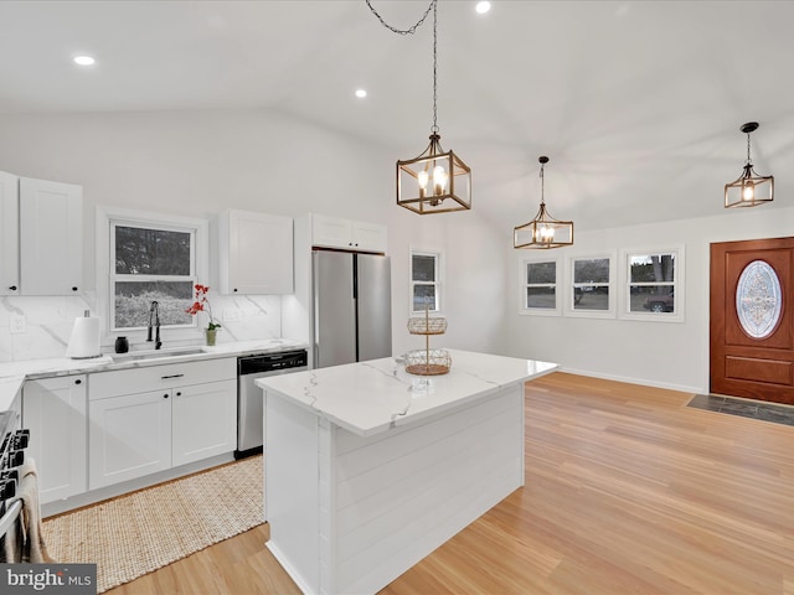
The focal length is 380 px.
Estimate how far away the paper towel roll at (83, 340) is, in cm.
268.9
